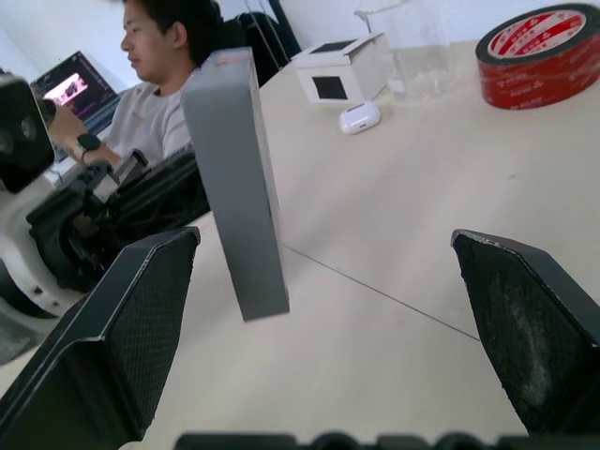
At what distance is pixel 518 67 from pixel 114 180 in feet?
1.245

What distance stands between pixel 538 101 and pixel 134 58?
1.113 m

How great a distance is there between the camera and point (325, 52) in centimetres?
52.8

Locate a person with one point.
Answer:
(164, 84)

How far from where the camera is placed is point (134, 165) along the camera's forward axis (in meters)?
0.193

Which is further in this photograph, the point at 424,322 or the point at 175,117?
the point at 175,117

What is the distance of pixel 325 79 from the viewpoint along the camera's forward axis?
55.1 centimetres

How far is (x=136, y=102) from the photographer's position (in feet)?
3.745

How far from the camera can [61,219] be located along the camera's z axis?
144 millimetres

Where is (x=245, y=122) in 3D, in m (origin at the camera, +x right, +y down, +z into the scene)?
(-0.014, -0.024, 0.086)

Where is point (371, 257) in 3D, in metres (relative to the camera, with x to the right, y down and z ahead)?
(0.062, 0.030, 0.329)

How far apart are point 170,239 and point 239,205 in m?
0.019

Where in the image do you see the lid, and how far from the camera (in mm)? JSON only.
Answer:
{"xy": [239, 179], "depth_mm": 92}

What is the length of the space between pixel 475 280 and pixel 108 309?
0.082m

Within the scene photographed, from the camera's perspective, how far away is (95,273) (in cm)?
15.2

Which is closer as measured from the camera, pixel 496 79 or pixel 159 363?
pixel 159 363

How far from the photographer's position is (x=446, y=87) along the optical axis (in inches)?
18.46

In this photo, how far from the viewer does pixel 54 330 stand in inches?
2.40

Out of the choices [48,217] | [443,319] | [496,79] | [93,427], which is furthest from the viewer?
[496,79]
